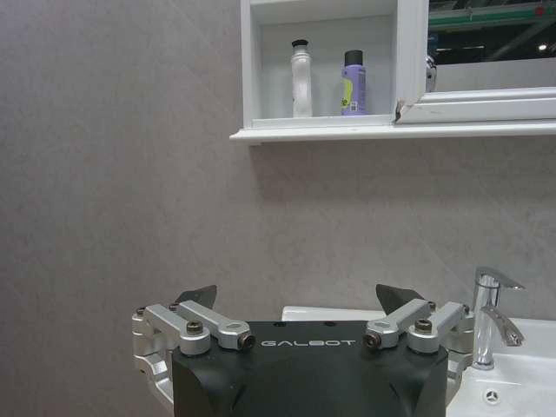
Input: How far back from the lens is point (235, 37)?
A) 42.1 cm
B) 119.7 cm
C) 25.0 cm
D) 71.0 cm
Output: D
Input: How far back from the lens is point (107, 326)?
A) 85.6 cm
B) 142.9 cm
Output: A
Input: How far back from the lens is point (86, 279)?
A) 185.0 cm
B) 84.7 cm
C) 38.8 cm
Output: B
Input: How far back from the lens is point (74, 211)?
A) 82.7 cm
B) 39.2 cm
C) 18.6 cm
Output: A
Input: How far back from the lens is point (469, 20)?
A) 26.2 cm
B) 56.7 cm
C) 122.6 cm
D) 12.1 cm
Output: B
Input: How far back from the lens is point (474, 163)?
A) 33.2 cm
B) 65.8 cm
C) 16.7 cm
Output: B
